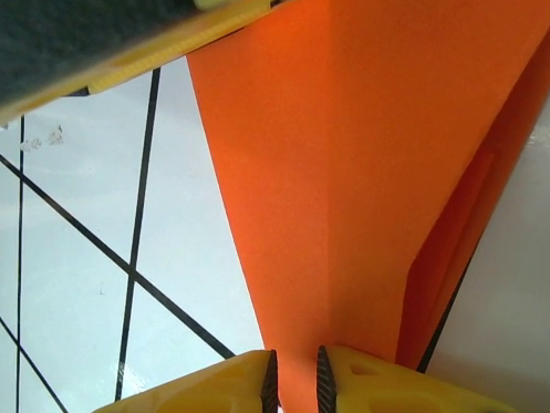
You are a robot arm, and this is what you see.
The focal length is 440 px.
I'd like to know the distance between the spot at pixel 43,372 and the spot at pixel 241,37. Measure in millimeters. 205mm
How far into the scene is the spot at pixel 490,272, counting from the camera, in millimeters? 74mm
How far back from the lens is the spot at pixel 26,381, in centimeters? 24.4cm
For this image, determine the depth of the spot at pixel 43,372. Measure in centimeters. 22.4cm
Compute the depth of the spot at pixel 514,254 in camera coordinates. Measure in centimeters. 7.2cm
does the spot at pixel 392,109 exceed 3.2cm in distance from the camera yes
